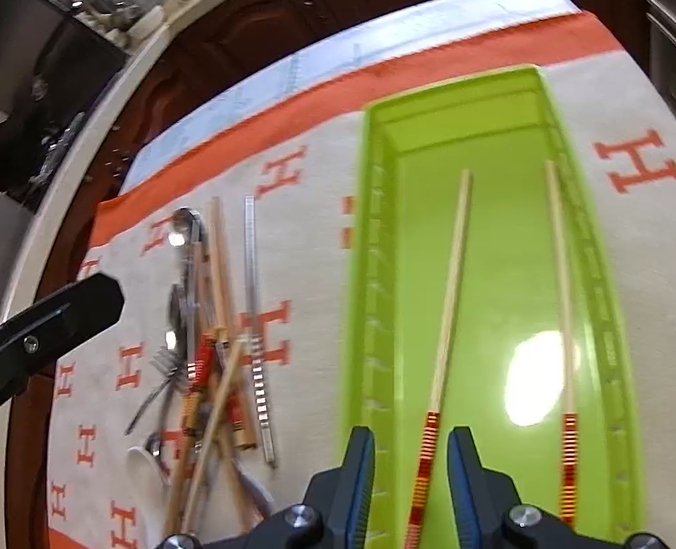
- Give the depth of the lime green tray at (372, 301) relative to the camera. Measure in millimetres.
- 198 mm
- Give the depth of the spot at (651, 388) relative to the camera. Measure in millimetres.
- 134 mm
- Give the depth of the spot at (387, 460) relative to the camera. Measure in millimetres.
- 179 mm
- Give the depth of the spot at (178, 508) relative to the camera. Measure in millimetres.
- 228 mm
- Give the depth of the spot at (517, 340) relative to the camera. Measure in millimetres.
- 178 mm
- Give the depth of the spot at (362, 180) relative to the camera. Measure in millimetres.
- 220 mm
